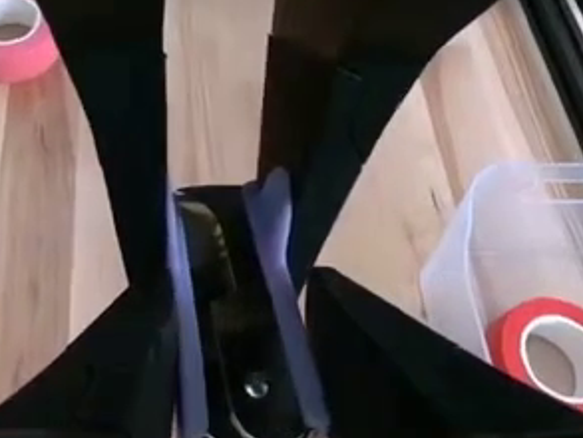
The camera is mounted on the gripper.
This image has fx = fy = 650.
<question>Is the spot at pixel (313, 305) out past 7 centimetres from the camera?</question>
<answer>yes</answer>
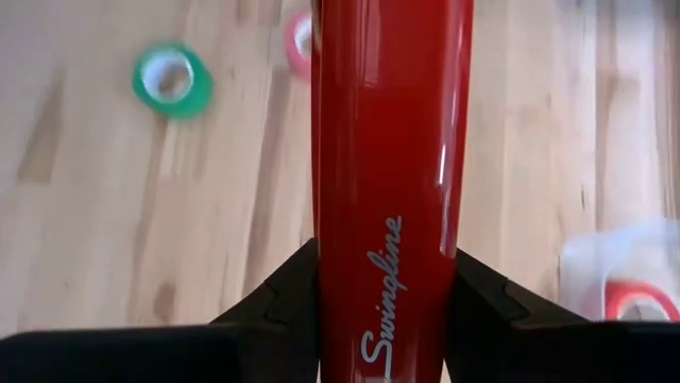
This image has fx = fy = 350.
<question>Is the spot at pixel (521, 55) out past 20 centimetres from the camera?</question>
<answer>yes</answer>
